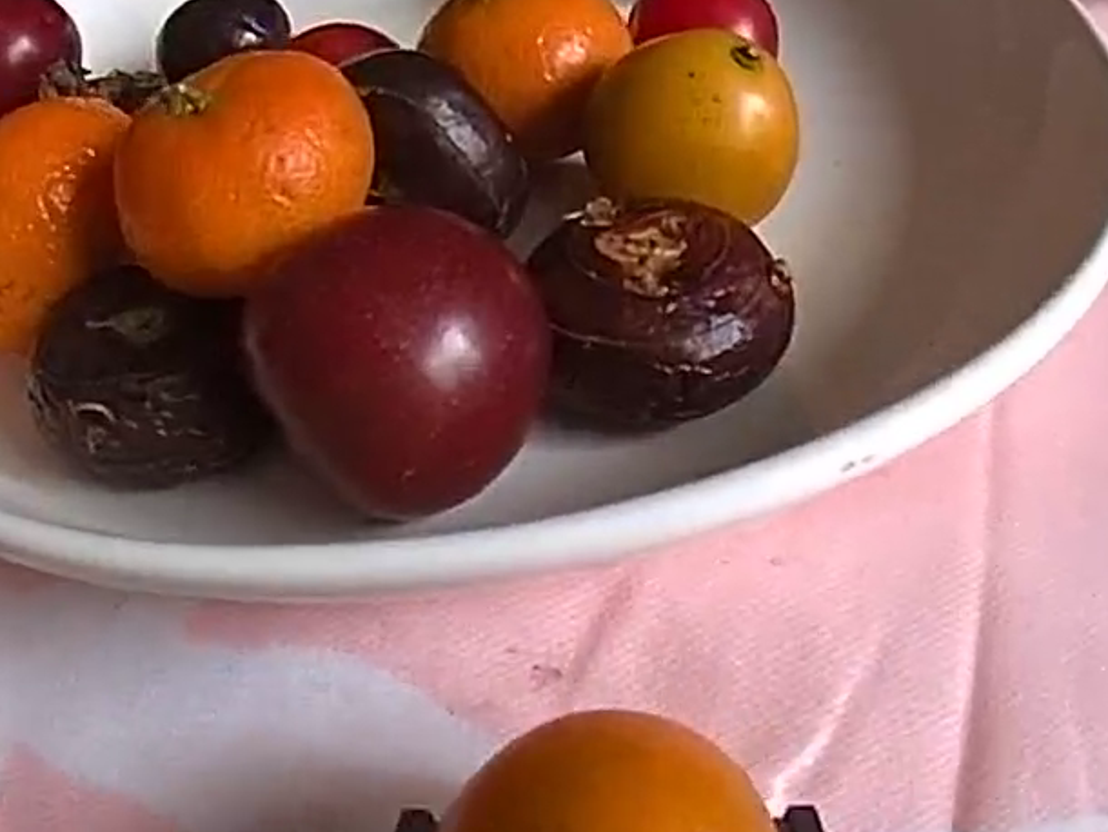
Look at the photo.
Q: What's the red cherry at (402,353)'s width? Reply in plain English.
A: The real width of the red cherry at (402,353) is roughly 0.036 meters.
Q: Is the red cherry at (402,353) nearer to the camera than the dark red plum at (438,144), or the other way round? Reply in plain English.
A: Of the red cherry at (402,353) and the dark red plum at (438,144), the one nearer the lens is the red cherry.
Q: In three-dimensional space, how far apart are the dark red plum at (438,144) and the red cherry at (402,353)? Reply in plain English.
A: The vector from the dark red plum at (438,144) to the red cherry at (402,353) has a length of 0.051 meters.
